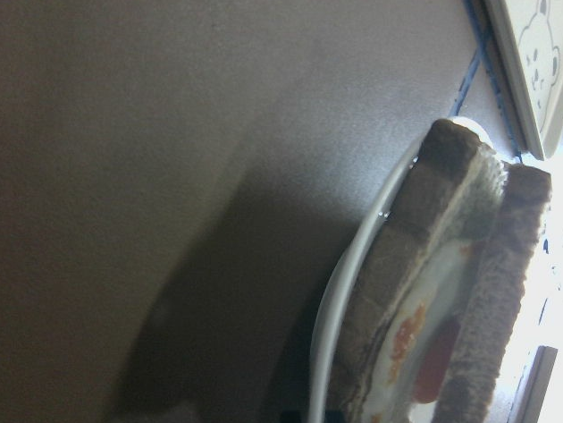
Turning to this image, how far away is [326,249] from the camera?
0.185 m

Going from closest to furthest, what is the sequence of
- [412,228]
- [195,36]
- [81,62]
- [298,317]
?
[81,62] → [195,36] → [412,228] → [298,317]

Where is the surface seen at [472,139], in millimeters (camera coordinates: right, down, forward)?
(73, -28, 158)

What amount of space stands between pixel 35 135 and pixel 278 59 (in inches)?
3.30

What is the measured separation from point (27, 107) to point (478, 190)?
15.0 cm

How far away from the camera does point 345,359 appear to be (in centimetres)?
15.1

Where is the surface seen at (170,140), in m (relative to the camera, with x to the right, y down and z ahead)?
(-0.033, -0.021, 0.125)

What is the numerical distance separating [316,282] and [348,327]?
3.4cm

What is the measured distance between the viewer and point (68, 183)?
107mm

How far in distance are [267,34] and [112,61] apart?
0.057m

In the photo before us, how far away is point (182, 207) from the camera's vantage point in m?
0.131

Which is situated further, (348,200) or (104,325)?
(348,200)

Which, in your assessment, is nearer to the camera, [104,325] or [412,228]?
[104,325]

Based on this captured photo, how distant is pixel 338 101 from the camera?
17.6 cm

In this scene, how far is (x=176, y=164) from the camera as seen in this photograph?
127 millimetres

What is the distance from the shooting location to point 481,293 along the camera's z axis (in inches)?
5.98

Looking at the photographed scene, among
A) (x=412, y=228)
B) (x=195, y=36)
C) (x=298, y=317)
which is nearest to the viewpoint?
(x=195, y=36)

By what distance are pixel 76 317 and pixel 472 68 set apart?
0.854ft

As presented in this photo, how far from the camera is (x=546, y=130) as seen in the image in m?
0.389

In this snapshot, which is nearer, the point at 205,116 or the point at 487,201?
the point at 205,116

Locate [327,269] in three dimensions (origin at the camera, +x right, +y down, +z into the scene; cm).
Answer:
(2.1, 2.6, 18.8)

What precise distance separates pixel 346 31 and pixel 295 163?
6.0 cm

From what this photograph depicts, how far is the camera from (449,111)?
25.0 centimetres
